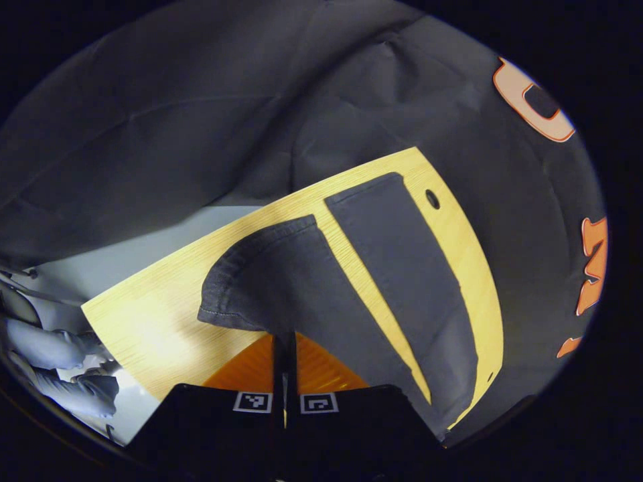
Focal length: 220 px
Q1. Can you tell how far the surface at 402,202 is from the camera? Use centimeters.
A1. Roughly 39.0 cm.

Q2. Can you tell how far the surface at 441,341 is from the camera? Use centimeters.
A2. Roughly 33.0 cm.

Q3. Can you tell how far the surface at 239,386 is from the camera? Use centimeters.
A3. Roughly 6.9 cm.

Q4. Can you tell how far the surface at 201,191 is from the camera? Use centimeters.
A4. Roughly 69.2 cm.

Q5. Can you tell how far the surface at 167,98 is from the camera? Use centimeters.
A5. Roughly 25.9 cm.

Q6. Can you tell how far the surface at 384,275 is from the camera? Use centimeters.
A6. Roughly 31.1 cm.

